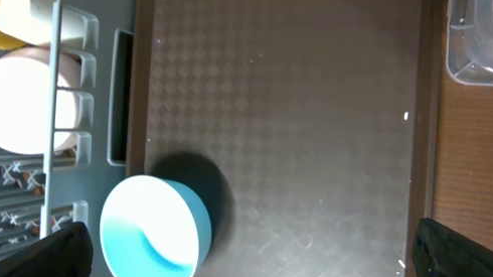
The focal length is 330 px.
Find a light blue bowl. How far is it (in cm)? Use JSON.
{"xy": [155, 220], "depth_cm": 36.4}
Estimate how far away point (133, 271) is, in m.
0.339
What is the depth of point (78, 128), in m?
0.322
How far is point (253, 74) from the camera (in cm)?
32.1
